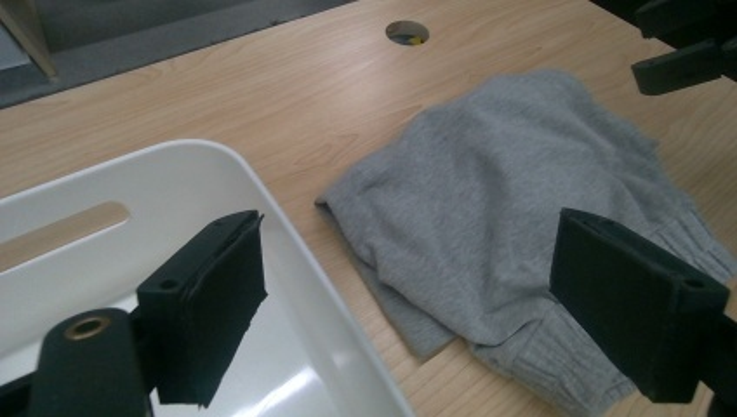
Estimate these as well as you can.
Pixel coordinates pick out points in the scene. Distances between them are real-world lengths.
The Euclidean distance from the point at (89,134) to the point at (388,186) measures 10 inches.
The Euclidean distance from the point at (132,30) to the point at (666,343) measures 68 inches.
The Euclidean distance from the point at (186,198) to the point at (664,357) measures 9 inches.
Ranking the point at (186,198) and the point at (664,357) by depth, the farther comes out as the point at (186,198).
The estimated depth of the point at (132,30) from the camera is 54 inches.
